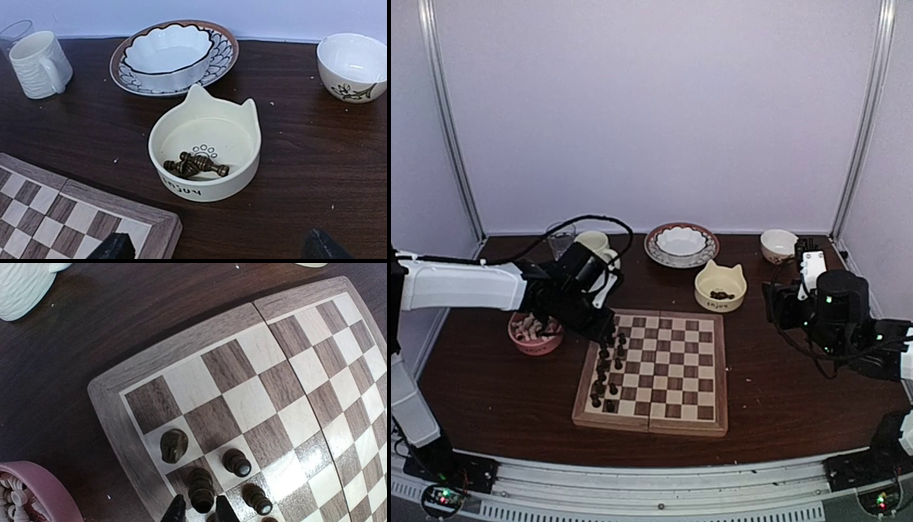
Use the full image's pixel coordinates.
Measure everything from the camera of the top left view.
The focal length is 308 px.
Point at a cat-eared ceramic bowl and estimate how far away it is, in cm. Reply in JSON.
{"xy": [236, 178], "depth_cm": 30.3}
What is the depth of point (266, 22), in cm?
56.6
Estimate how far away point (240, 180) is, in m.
0.311
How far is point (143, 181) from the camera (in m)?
0.346
